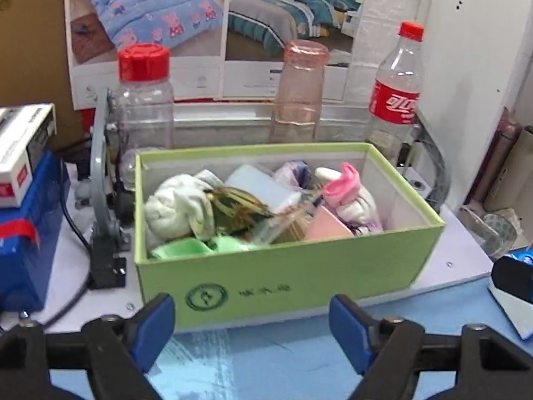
> With the green box at 286,272 as reference, answer right or left: where is the red-capped jar at 145,96 in the image?
left
> Quick check: is the pink tumbler at 299,91 less than 10 cm wide?
yes
> The green box at 286,272 doesn't move. Which way, right or left, does the cola bottle at 397,91 need to travel in the image to reach it?
left
> On the image's horizontal axis, does the red-capped jar at 145,96 fall left or right of the pink sponge at 327,227?
left
